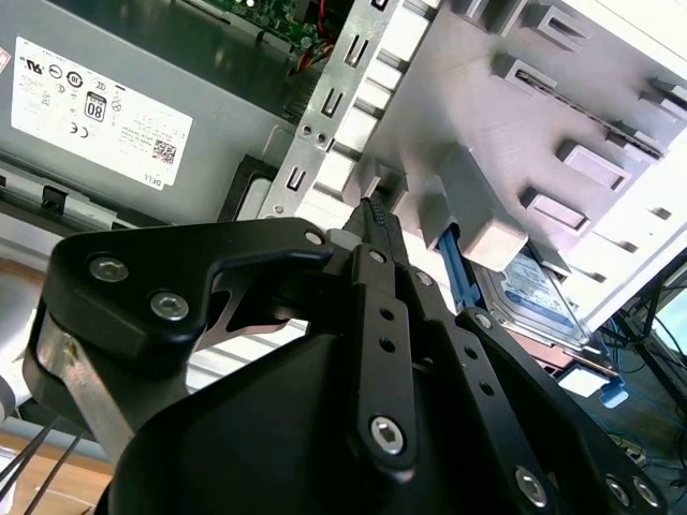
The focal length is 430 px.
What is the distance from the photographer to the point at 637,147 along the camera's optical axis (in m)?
0.316

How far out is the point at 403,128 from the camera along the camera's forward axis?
13.44 inches

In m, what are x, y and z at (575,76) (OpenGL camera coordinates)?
(0.174, 0.133, -0.313)

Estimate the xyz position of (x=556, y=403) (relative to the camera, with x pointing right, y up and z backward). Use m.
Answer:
(0.047, -0.033, -0.093)

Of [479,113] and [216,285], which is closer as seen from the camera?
[216,285]

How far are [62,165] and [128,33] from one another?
0.072 meters

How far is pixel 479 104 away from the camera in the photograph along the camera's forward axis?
0.328m

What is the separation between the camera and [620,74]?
31.1 cm

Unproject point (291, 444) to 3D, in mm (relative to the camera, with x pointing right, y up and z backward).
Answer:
(-8, -29, -64)

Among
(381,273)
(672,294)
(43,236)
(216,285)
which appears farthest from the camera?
(672,294)

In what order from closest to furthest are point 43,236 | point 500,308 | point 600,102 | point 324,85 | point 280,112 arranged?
point 324,85, point 280,112, point 500,308, point 600,102, point 43,236

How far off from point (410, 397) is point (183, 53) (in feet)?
0.644

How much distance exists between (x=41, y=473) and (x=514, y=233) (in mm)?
929

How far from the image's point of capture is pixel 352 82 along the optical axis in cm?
16.8

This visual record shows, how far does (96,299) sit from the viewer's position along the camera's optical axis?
6.9 cm

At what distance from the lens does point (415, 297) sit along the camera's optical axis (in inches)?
4.49

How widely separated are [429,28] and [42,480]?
0.967 meters

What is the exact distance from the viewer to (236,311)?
105mm

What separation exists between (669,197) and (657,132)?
0.070m

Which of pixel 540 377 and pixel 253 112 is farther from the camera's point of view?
pixel 253 112

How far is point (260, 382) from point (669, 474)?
2.549 meters

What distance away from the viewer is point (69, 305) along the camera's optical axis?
7.1 cm

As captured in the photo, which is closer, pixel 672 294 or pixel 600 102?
pixel 600 102
